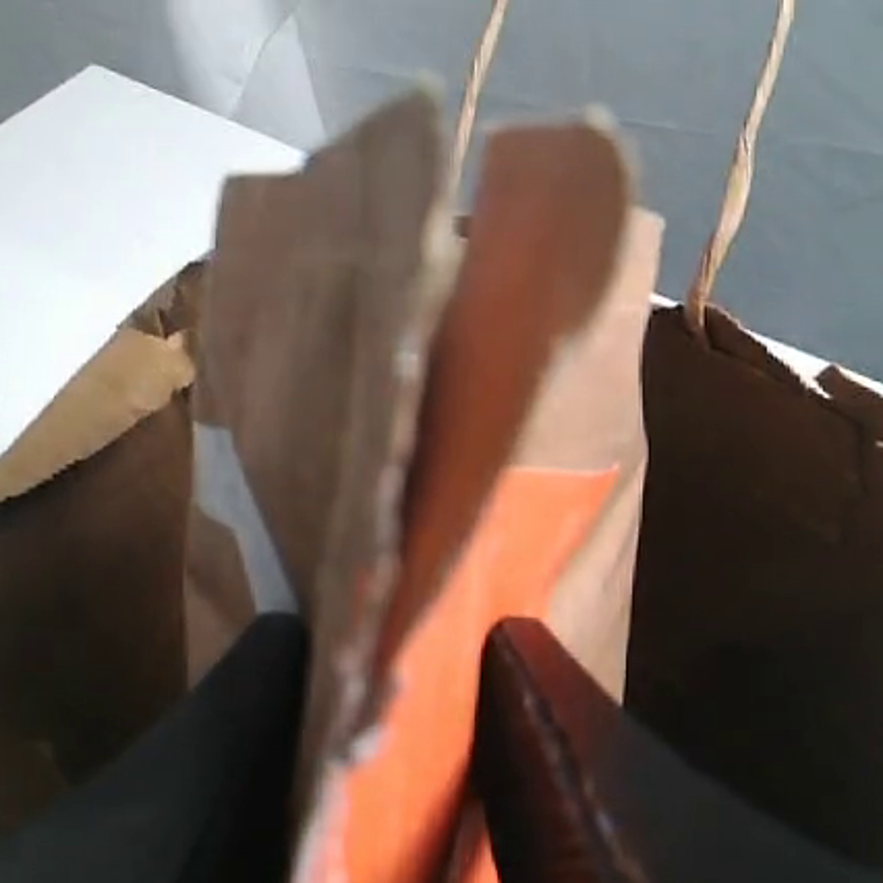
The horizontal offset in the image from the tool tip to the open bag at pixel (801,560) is 8.6cm right.
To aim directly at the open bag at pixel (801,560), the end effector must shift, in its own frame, down.
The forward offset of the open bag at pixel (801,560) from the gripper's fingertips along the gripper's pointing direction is 9.1cm.
